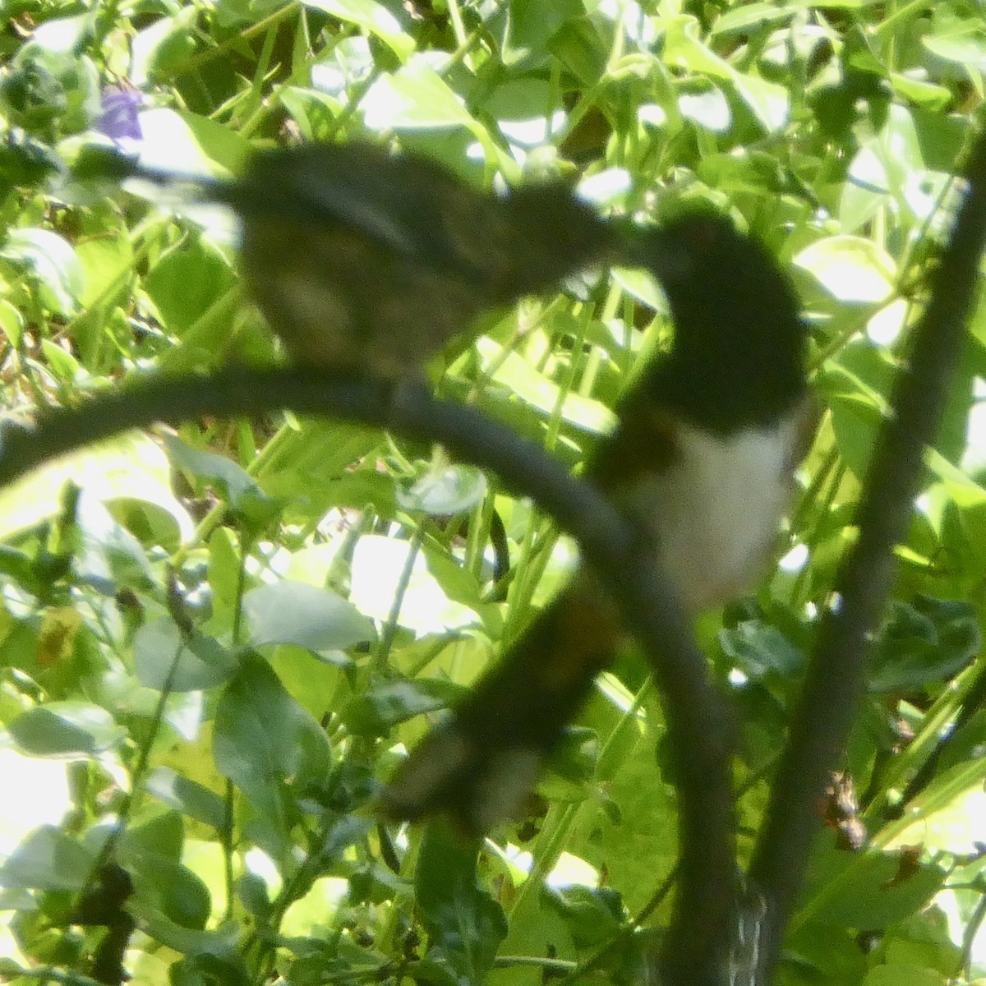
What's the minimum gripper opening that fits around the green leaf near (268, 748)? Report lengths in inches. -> 1.2 in
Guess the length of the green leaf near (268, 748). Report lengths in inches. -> 2.1 in
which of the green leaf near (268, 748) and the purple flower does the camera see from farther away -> The purple flower
